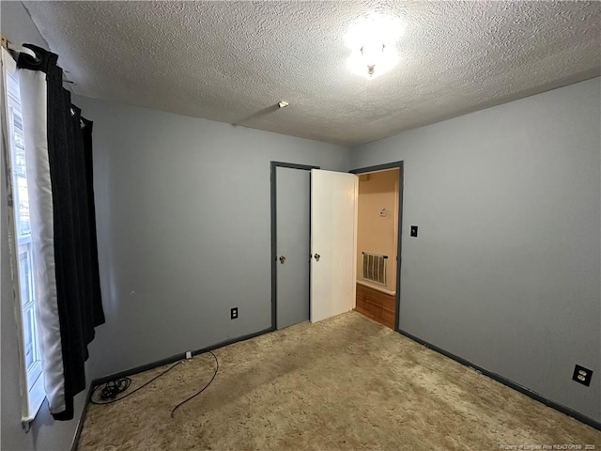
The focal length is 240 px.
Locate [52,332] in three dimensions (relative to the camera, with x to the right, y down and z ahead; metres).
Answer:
(-1.08, 0.46, 1.04)

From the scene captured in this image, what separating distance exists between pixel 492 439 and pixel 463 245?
1455mm

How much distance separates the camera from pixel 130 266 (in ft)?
6.91

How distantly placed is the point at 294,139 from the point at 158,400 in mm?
2862

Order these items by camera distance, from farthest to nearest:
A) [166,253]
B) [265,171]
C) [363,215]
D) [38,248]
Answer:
1. [363,215]
2. [265,171]
3. [166,253]
4. [38,248]

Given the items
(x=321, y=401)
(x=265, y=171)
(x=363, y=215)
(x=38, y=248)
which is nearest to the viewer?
(x=38, y=248)

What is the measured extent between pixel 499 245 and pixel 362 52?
1.95 meters

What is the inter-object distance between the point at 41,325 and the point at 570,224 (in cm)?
318

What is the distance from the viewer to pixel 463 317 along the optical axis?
2344mm

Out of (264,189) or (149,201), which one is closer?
(149,201)

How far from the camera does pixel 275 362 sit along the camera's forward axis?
7.72ft

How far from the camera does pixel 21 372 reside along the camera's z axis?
938mm

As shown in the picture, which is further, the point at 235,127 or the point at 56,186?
the point at 235,127

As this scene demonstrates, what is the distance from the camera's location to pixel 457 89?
1.78m

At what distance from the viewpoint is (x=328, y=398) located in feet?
6.23

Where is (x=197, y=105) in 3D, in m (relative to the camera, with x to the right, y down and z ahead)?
(-0.88, -1.03, 2.06)

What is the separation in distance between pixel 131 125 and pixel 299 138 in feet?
5.70

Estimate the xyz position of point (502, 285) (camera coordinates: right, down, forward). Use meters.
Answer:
(1.75, 0.52, 2.08)

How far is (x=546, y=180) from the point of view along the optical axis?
1830 millimetres

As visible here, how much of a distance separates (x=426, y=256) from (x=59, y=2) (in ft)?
10.5

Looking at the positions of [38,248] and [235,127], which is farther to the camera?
[235,127]

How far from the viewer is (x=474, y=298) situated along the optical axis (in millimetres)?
2258

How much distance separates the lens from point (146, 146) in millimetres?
2127
